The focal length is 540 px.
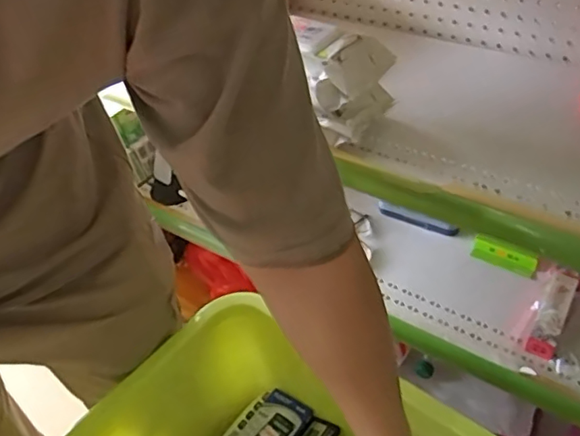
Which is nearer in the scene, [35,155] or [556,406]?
[35,155]

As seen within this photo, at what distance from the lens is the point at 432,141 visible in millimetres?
660

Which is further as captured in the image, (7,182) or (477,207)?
(477,207)

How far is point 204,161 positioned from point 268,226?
6.0 cm

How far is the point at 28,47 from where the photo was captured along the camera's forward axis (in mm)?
246

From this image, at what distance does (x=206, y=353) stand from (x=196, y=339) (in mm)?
29

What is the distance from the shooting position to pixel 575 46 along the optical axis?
2.473 ft

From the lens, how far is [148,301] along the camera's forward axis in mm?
599

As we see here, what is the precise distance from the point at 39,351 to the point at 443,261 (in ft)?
2.14

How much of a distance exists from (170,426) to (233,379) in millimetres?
98

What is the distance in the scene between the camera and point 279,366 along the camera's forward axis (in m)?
0.78

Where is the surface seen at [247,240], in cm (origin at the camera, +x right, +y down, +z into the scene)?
(-2.5, 1.4, 33.5)

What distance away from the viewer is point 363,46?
2.113ft

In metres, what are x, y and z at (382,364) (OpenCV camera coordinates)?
(0.072, 0.112, 0.412)

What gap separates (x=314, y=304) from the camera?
381 mm

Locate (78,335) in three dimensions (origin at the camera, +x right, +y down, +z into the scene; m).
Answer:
(-0.215, 0.121, 0.575)

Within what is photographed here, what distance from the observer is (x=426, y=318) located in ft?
2.64

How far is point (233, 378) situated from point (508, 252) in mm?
485

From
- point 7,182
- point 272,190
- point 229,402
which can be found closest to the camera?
point 272,190

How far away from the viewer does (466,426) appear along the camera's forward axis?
53.9 cm

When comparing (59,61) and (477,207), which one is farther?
(477,207)

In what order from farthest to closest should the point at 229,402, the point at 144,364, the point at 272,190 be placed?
the point at 229,402, the point at 144,364, the point at 272,190

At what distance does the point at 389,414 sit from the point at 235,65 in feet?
1.03
